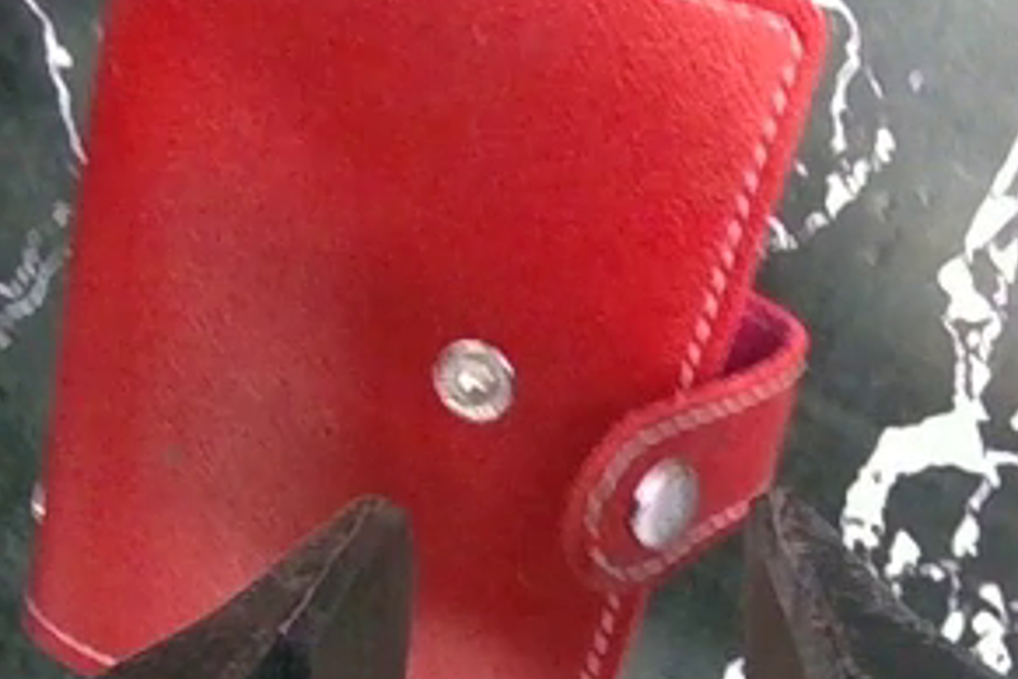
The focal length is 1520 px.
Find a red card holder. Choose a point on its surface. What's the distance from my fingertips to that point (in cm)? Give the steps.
Where the fingertips would meet: at (565, 535), depth: about 14.9 cm
Red card holder: at (453, 75), depth: about 16.2 cm
Ahead = object depth - fingertip depth = 16.2 - 14.9 = 1.3 cm
Right of the fingertips: about -1.3 cm
Down from the fingertips: about -4.7 cm
Distance = sqrt(ahead^2 + right^2 + down^2) = sqrt(1.3^2 + (-1.3)^2 + (-4.7)^2) = 5.0 cm
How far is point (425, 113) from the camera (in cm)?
16.4
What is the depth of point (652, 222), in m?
0.164
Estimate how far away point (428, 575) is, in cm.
18.1
